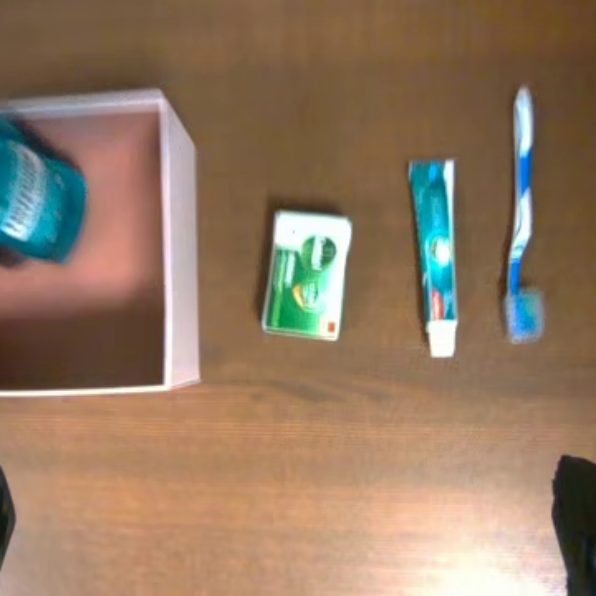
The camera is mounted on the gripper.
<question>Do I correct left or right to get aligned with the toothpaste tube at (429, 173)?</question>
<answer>Hmm, right.</answer>
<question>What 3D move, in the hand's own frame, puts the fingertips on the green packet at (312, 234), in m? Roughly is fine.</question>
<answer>It's 0.03 m to the right, 0.05 m down and 0.31 m forward.</answer>
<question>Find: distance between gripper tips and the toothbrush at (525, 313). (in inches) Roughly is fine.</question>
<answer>14 in away.</answer>
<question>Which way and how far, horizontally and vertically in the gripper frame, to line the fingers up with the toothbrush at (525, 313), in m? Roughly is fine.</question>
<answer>To center the toothbrush at (525, 313) on the tool axis, the gripper moves 0.19 m to the right and 0.10 m down.</answer>
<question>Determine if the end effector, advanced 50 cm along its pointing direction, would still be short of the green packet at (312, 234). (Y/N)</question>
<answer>N</answer>
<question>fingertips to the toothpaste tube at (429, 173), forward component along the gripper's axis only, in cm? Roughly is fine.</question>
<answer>Approximately 34 cm.</answer>
